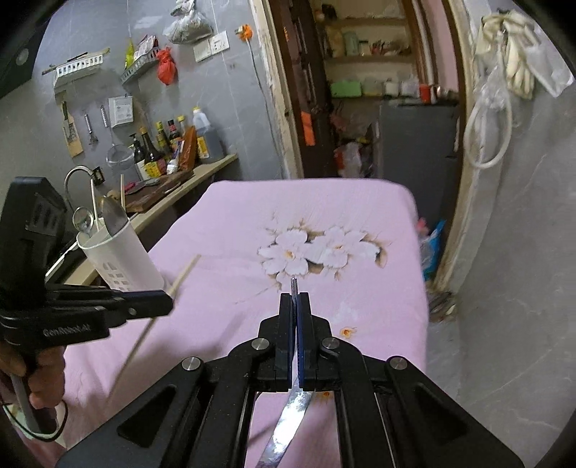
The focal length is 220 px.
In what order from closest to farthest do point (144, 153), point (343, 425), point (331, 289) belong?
point (343, 425) → point (331, 289) → point (144, 153)

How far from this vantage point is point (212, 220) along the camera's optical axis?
1.411ft

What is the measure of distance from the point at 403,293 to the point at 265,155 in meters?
0.777

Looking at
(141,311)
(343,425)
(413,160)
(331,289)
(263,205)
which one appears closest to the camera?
(343,425)

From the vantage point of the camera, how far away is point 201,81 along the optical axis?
26.99 inches

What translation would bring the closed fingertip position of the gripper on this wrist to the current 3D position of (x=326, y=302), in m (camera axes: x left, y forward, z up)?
(-0.039, 0.104, -0.028)

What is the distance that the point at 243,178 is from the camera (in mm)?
940

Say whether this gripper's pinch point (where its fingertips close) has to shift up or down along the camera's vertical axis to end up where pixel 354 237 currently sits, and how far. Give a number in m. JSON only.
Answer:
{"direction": "up", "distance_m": 0.045}

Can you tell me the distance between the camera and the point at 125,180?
2.768 feet

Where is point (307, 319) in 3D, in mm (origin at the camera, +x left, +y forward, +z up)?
(-8, 95, -34)

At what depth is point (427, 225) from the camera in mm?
1141

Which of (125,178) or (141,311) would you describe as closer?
(141,311)

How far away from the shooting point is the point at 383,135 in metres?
0.931

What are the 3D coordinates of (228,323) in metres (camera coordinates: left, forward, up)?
(0.069, 0.233, -0.091)

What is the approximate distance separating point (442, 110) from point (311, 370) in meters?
1.205

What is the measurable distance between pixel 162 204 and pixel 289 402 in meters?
0.626

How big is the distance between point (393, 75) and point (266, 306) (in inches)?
82.47

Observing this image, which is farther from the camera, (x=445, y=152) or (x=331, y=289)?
(x=445, y=152)

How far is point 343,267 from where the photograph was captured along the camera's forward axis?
0.272m

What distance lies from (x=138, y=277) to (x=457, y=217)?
1.033 metres

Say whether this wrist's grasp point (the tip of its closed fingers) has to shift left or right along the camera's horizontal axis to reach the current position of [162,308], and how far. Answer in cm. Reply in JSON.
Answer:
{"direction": "left", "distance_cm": 9.9}

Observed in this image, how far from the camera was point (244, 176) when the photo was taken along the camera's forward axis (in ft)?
3.067

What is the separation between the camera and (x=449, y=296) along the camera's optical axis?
2.931 ft

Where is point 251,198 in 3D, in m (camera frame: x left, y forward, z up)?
(0.082, 0.469, 0.095)

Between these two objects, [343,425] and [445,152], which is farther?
[445,152]

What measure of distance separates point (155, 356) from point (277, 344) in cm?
21.9

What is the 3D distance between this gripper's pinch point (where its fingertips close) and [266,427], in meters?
0.120
